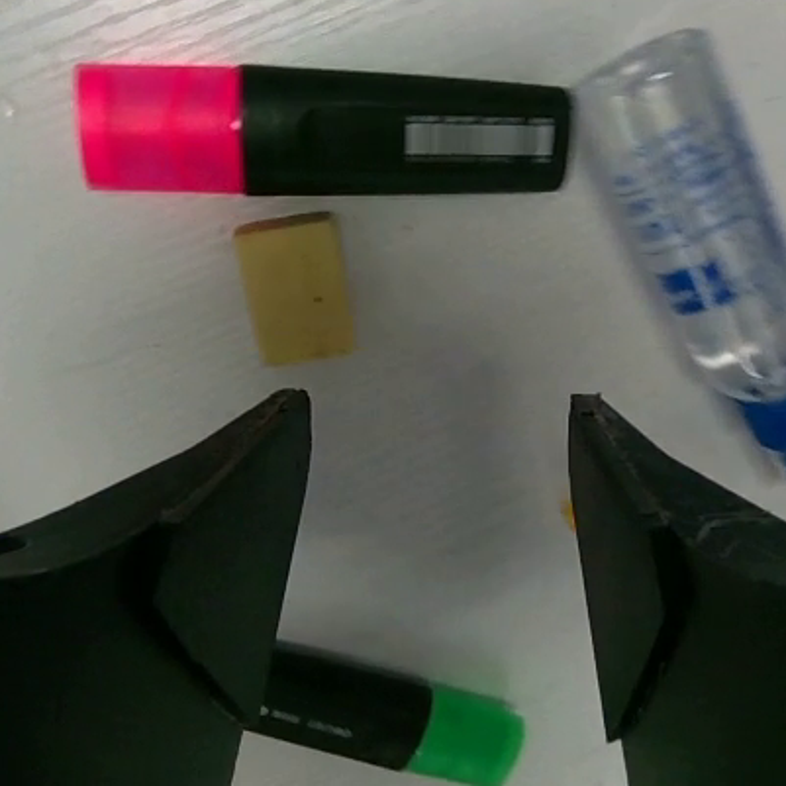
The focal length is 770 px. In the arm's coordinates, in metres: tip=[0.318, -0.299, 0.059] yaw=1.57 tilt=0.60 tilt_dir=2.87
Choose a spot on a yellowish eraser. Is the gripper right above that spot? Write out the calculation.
Yellowish eraser: pixel (289, 255)
Spot straight below the gripper: (409, 331)
Offset right in the image ≈ -0.027 m
Offset up in the image ≈ 0.023 m
Image right, in the arm's axes = (cos(yaw), sin(yaw)) = (cos(1.57), sin(1.57)) = (0.001, 1.000)
Image up, in the arm's axes = (-sin(yaw), cos(yaw)) = (-1.000, 0.001)
Move = offset right * image right + offset up * image up = -0.027 * (0.001, 1.000) + 0.023 * (-1.000, 0.001) = (-0.023, -0.027) m
New position = tip + move = (0.318, -0.299) + (-0.023, -0.027) = (0.295, -0.326) m
Length of the move = sqrt((-0.023)^2 + (-0.027)^2) = 0.035 m
Lined up (within 0.02 m)? 0.035 >= 0.02, so no
